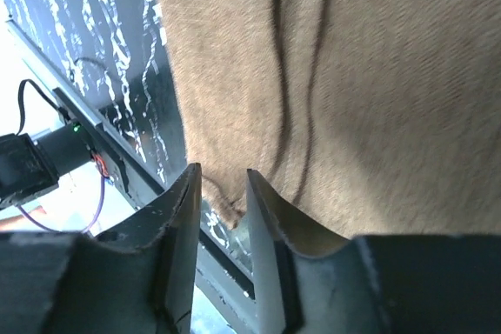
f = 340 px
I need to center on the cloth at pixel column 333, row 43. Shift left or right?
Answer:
It's right for the cloth at pixel column 333, row 43.
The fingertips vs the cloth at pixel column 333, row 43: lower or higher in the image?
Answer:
In the image, the fingertips appear lower than the cloth at pixel column 333, row 43.
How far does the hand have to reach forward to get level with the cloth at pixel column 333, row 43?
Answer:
About 0.018 metres.
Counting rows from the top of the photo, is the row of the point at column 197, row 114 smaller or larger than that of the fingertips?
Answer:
The row number is smaller for the point at column 197, row 114.
